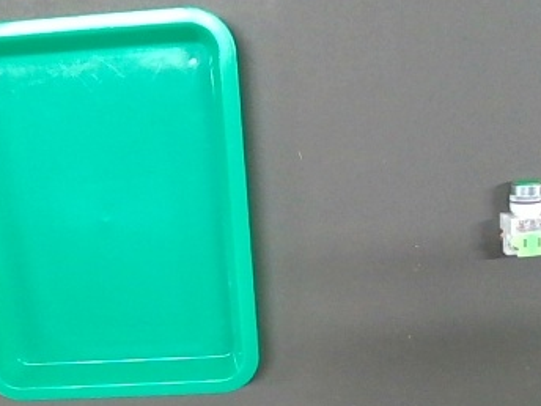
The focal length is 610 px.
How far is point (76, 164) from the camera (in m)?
0.542
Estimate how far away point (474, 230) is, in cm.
54.4
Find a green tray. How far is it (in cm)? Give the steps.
Pixel: (87, 132)
Opposite edges: (72, 18), (101, 398)
Span in pixels = √((101 - 72)² + (398 - 18)²) = 381 px
Actual span ≈ 33.8 cm
Depth = focal length × actual span / span in pixels = 610 × 33.8 / 381 = 54.1 cm
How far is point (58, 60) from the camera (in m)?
0.517
